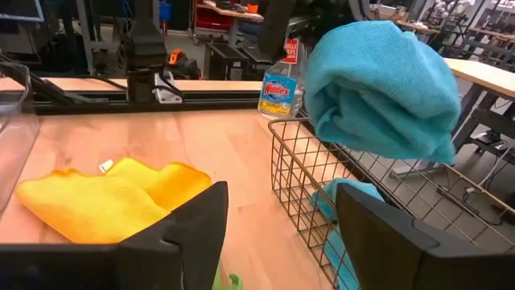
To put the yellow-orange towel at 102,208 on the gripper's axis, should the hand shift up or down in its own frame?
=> down
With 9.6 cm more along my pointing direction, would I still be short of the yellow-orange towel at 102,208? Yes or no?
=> yes
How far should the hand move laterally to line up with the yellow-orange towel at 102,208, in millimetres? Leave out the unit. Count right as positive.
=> -197
